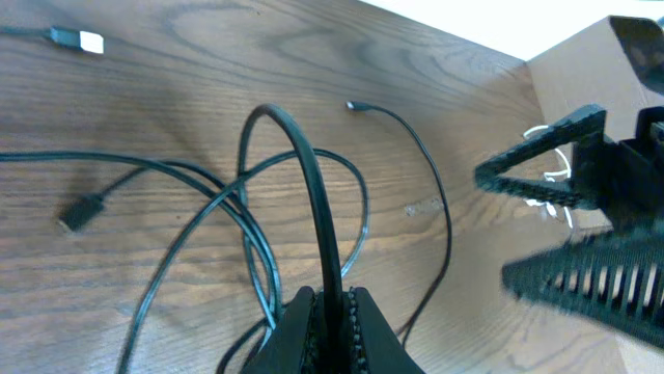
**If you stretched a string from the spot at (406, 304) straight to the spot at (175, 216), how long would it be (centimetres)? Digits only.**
26.3

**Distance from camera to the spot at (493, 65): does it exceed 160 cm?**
no

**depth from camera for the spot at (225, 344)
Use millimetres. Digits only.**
264

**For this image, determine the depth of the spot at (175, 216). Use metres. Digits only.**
0.266

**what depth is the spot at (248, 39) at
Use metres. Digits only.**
0.350

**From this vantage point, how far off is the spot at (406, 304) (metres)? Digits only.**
0.384

